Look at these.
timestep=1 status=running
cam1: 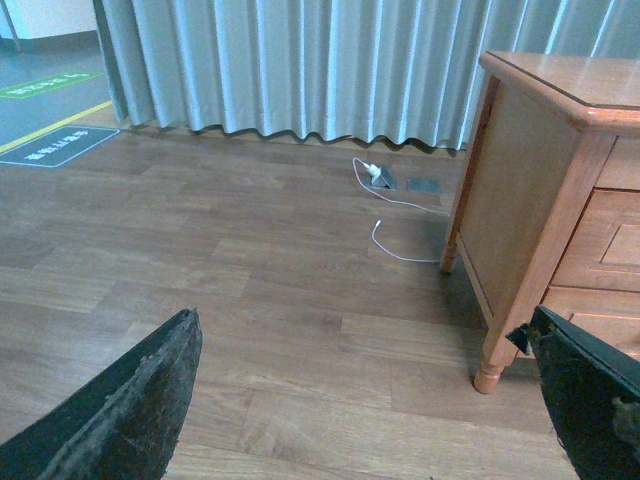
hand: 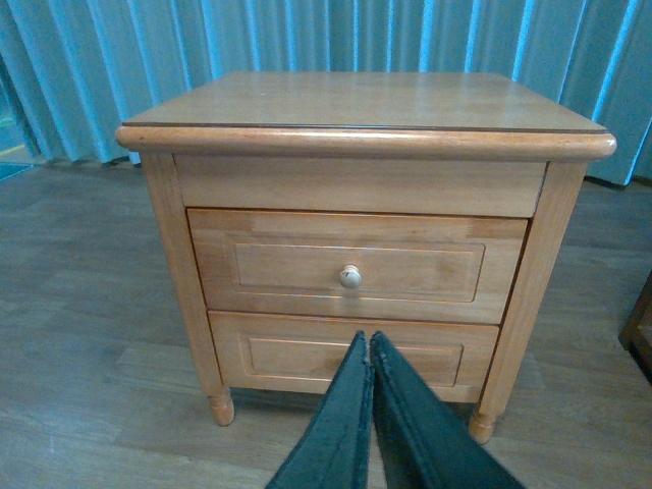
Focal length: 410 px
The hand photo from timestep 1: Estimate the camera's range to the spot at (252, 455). approx. 627mm
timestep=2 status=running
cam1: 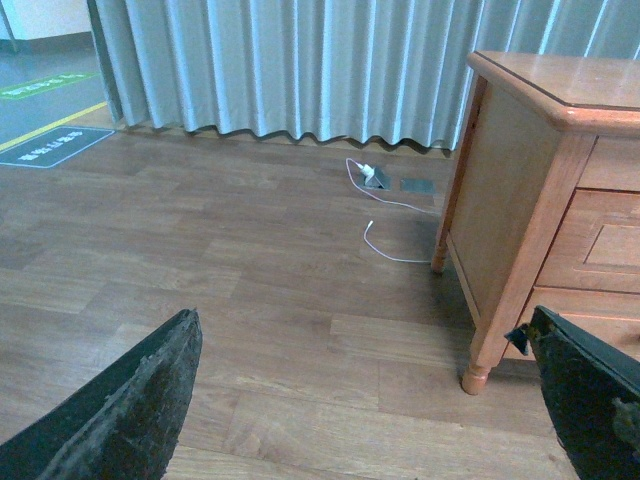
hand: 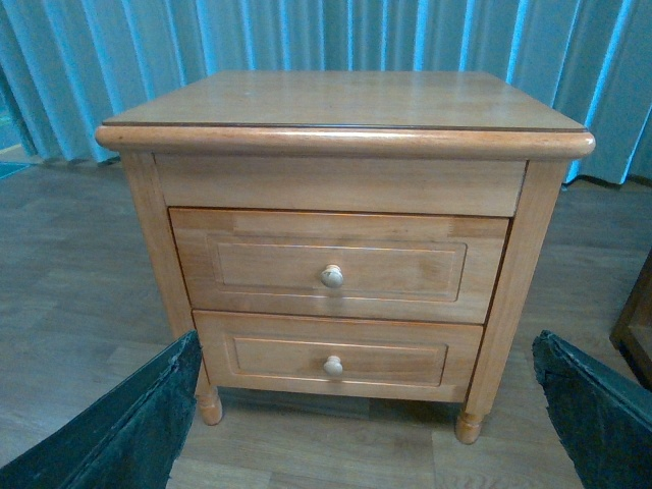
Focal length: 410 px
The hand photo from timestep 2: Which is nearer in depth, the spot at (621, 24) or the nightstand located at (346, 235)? the nightstand located at (346, 235)
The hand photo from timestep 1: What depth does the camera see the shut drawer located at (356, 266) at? approx. 471mm
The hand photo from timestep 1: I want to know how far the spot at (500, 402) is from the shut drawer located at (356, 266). approx. 312mm
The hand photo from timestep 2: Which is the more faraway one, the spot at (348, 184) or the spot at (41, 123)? the spot at (41, 123)
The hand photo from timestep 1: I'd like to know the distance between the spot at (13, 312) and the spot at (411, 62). approx. 1395mm
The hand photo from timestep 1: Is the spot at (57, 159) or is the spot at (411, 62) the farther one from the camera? the spot at (57, 159)
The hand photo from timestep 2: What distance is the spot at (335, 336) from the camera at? approx. 532mm
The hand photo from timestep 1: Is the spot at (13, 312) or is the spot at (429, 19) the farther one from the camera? the spot at (429, 19)
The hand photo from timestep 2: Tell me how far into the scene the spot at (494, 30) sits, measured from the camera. approx. 1347mm
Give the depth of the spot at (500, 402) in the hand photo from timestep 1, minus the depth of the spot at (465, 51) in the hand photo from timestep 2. -820mm
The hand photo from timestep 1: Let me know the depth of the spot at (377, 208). approx. 427mm
